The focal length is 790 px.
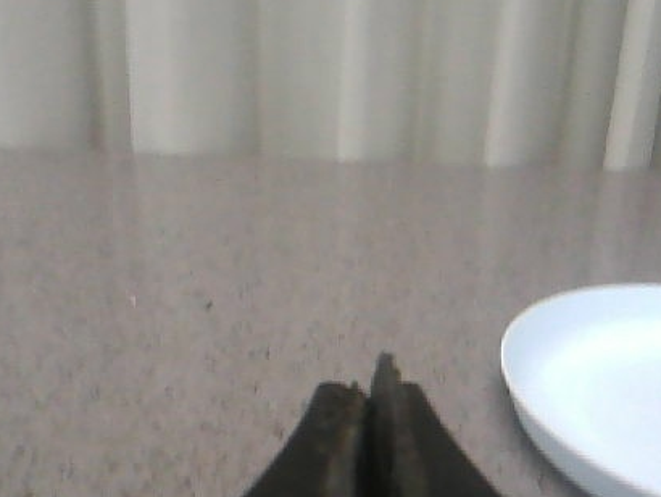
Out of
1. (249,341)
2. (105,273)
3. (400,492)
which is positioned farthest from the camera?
(105,273)

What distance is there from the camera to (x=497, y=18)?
2.216 ft

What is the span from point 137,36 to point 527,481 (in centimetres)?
54.8

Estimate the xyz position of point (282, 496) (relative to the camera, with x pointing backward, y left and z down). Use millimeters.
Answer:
(-84, 5, 26)

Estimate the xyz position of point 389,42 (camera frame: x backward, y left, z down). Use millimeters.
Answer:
(-684, -51, -177)

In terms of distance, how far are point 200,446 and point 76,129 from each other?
20.24 inches

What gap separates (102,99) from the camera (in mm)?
731

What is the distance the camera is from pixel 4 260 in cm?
46.1

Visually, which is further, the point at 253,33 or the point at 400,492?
the point at 253,33

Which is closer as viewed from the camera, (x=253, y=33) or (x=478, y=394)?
(x=478, y=394)

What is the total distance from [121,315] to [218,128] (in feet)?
1.164

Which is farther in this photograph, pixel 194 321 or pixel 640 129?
pixel 640 129

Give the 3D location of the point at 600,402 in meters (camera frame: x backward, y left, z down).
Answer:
(-0.323, -0.112, 0.064)

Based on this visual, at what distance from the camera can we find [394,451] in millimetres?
96

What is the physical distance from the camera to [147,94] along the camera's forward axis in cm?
70.6

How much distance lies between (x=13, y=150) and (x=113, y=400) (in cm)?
45.8

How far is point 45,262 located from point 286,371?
0.190 metres

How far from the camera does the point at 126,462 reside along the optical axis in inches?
10.94

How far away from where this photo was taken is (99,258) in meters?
0.467

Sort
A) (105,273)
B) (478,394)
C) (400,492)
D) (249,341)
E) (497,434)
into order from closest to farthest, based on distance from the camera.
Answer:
(400,492) < (497,434) < (478,394) < (249,341) < (105,273)

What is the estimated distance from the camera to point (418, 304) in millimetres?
414

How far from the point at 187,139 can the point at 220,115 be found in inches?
1.41

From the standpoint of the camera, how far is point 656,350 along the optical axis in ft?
1.198
